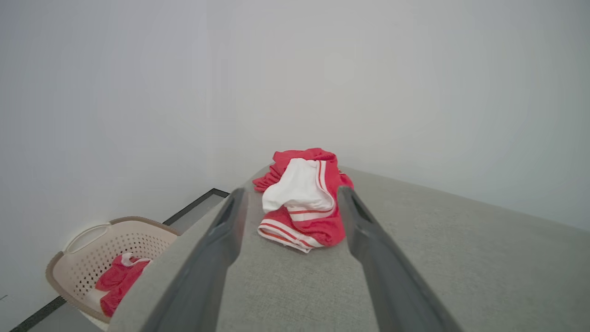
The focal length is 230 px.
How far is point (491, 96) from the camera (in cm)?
55.3
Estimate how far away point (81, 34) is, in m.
0.463
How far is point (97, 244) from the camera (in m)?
0.580
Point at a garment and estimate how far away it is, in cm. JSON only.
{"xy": [304, 203], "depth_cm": 30.5}
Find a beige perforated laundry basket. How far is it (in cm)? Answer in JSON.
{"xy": [98, 251], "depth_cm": 58.4}
